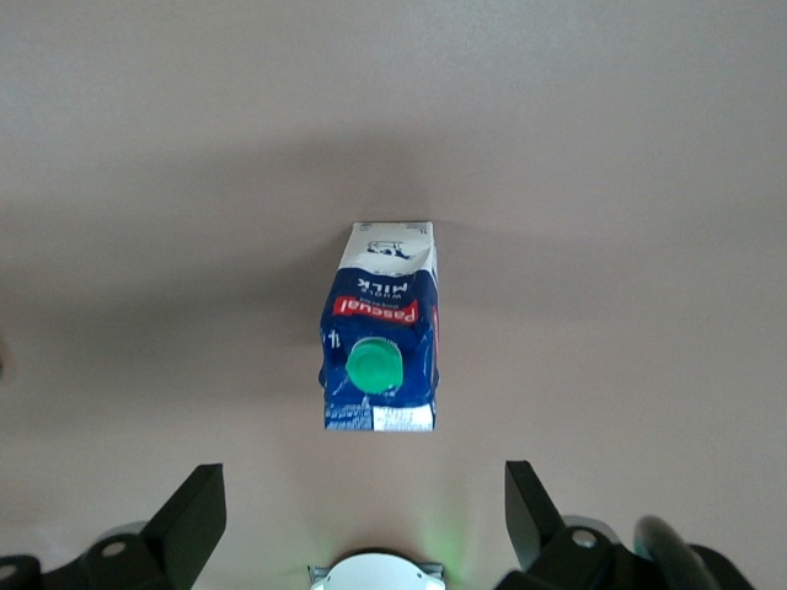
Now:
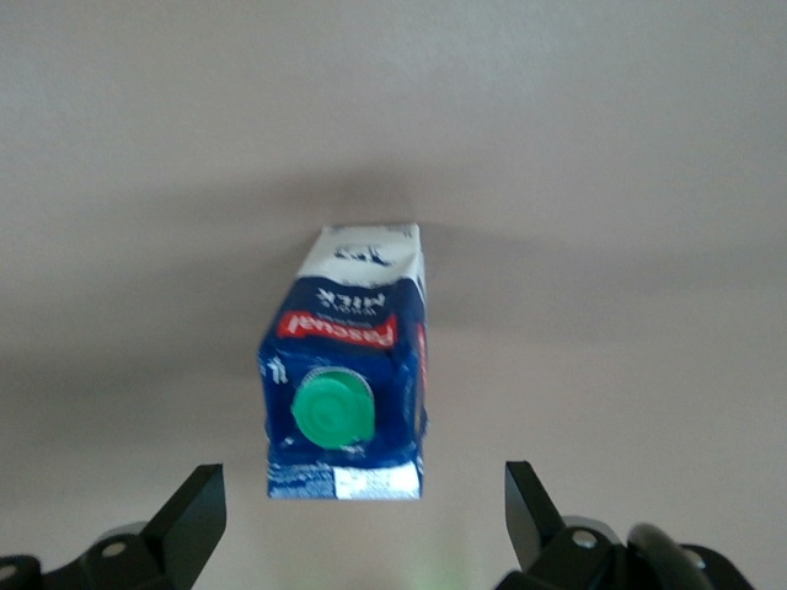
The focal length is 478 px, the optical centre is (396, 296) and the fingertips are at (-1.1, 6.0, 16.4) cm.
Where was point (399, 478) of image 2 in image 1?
[418, 416]
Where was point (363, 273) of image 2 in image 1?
[390, 265]
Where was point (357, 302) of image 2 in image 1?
[387, 289]
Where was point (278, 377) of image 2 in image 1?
[334, 344]
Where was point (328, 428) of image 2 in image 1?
[371, 380]
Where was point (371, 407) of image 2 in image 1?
[401, 365]
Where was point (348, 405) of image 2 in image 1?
[385, 363]
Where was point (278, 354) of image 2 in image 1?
[334, 327]
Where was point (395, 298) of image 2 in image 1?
[415, 285]
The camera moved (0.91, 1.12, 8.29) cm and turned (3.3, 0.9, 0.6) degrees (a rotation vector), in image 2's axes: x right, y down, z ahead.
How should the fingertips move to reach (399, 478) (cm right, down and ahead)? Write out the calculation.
In image 1: (418, 416)
Lens distortion: small
With the camera's turn undone = (418, 416) rotated by (-3.3, -0.9, -0.6) degrees = (412, 445)
Disparity in y = 445 - 478 = -33 px
Pixels from centre = 445 - 296 = 149 px
Depth = (focal length × move down - pixels from centre × move ahead) / disparity = (478 × 1.12 - 149 × 8.29) / (-33) = (535.36 - 1235.21) / (-33) = -699.85 / (-33) = 21.2 cm
Right of the camera = (x - centre x) × depth / focal length = (399 - 396) × 21.2 / 478 = 0.1 cm
Down from the camera = (y - centre y) × depth / focal length = (478 - 296) × 21.2 / 478 = 8.1 cm
Offset = (right, down, depth) - fingertips = (0.1, 8.1, 21.2) - (-1.1, 6.0, 16.4) = (1.2, 2.1, 4.8) cm
If I closed now, would that point be between the fingertips? no
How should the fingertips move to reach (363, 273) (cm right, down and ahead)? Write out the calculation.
In image 1: (390, 265)
Lens distortion: small
With the camera's turn undone = (390, 265) rotated by (-3.3, -0.9, -0.6) degrees = (382, 293)
Disparity in y = 293 - 273 = 20 px
Pixels from centre = 293 - 296 = -3 px
Depth = (focal length × move down - pixels from centre × move ahead) / disparity = (478 × 1.12 - (-3) × 8.29) / 20 = (535.36 - (-24.87)) / 20 = 560.23 / 20 = 28.0 cm
Right of the camera = (x - centre x) × depth / focal length = (363 - 396) × 28.0 / 478 = -1.9 cm
Down from the camera = (y - centre y) × depth / focal length = (273 - 296) × 28.0 / 478 = -1.3 cm
Offset = (right, down, depth) - fingertips = (-1.9, -1.3, 28.0) - (-1.1, 6.0, 16.4) = (-0.8, -7.3, 11.6) cm
If I closed now, would that point be between the fingertips? no
